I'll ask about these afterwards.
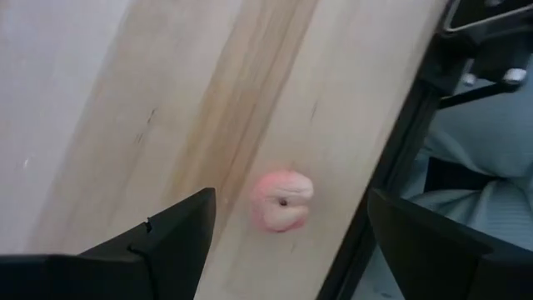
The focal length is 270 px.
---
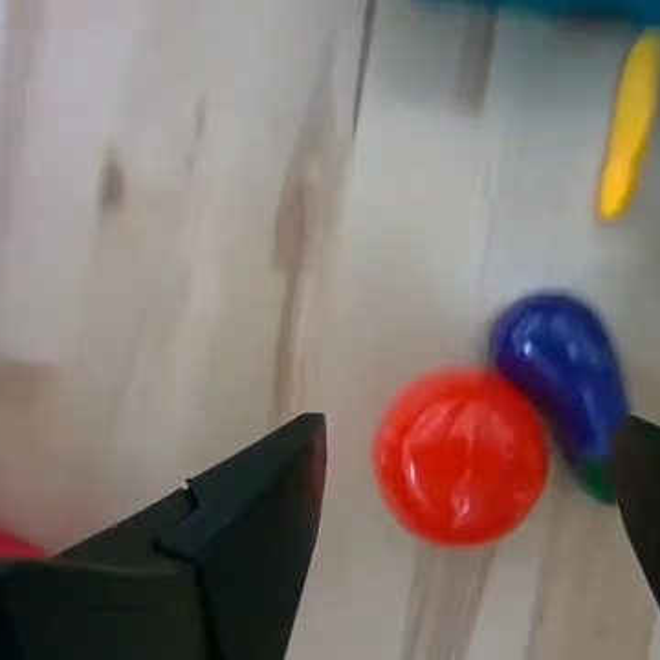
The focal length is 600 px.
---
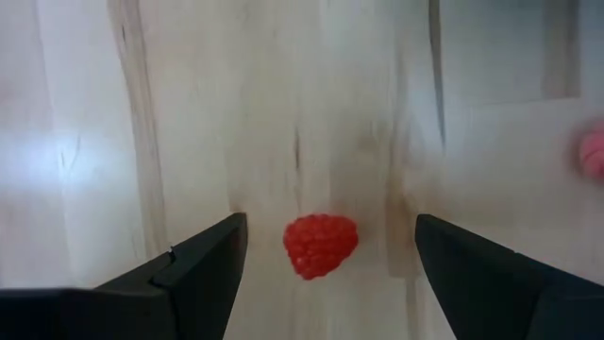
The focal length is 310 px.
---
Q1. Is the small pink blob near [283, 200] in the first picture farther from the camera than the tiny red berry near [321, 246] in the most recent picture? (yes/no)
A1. Yes

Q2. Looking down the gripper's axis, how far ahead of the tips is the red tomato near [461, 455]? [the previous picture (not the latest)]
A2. 6.7 centimeters

